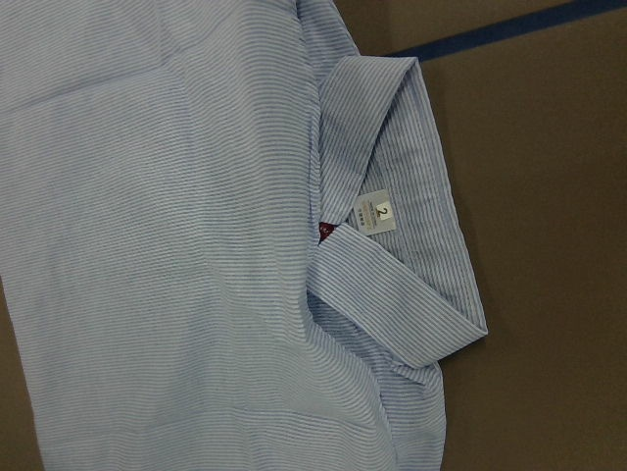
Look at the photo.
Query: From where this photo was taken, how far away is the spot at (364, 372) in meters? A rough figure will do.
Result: ~0.27 m
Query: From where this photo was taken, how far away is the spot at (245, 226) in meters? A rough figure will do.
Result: ~0.28 m
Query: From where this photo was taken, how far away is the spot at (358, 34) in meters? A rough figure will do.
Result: ~0.28 m
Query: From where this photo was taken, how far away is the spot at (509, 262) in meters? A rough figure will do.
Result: ~0.26 m
